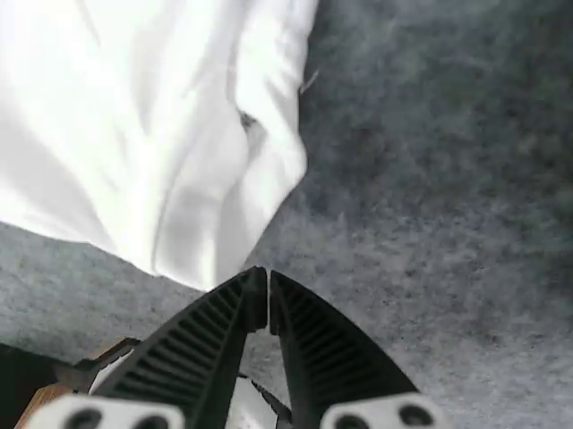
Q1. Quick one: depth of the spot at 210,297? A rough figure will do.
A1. 11 centimetres

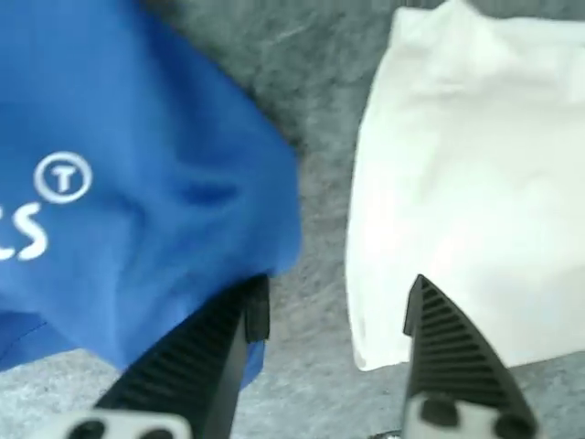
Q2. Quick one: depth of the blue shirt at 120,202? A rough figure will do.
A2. 11 centimetres

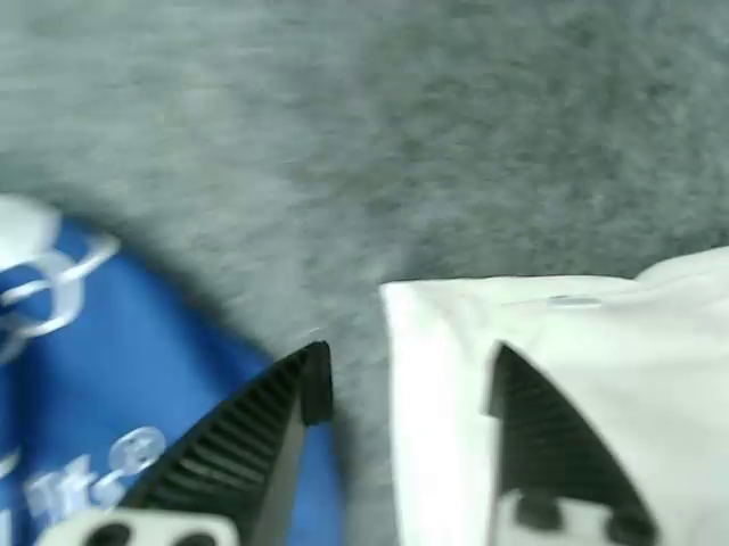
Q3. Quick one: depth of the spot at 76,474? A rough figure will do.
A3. 16 centimetres

